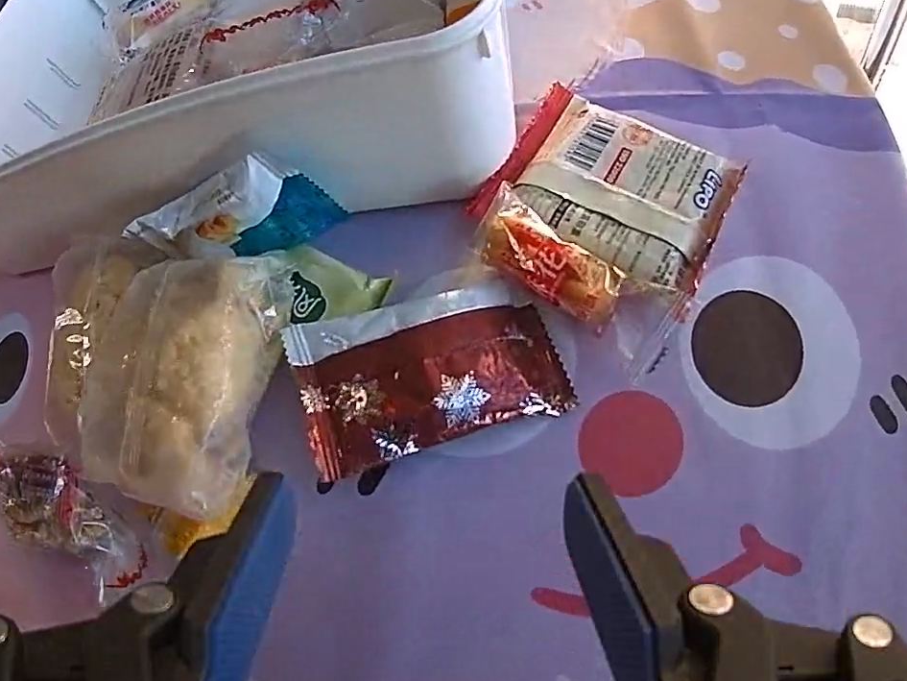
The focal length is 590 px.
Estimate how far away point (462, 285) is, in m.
0.207
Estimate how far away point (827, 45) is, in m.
0.204
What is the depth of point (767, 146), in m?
0.196
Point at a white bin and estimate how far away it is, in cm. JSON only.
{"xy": [402, 122], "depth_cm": 16.8}
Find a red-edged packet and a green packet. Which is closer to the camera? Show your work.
Red-edged packet: pixel (391, 382), depth ≈ 17.5 cm
Green packet: pixel (327, 287), depth ≈ 20.1 cm
Comparison: 17.5 < 20.1
Closer: red-edged packet
